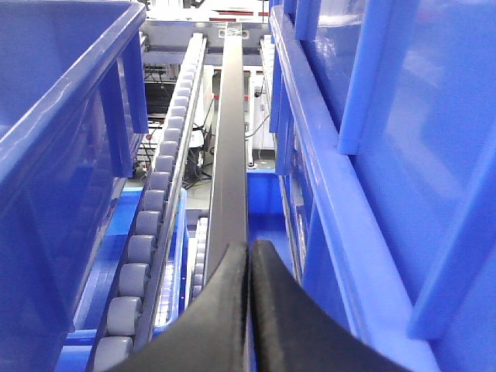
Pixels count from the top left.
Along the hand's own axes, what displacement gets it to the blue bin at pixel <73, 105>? 10.8cm left, 2.4cm up, 14.0cm forward
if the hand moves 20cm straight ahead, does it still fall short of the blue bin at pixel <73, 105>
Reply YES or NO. NO
